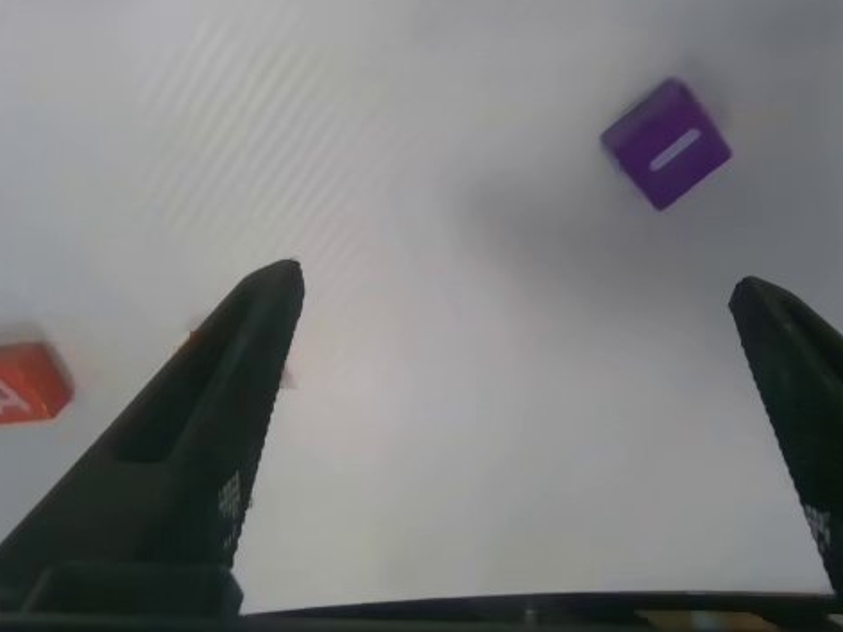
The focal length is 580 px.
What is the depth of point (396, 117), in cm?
19.2
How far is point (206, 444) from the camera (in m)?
0.084
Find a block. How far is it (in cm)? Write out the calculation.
Pixel: (664, 142)
Edge pixels: (635, 104), (697, 183)
Size in pixels = √((697 − 635)² + (183 − 104)²) = 100 px
Actual size ≈ 3.3 cm
Depth = focal length × actual size ÷ size in pixels = 580 × 3.3 ÷ 100 = 19.1 cm
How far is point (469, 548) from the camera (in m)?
0.304
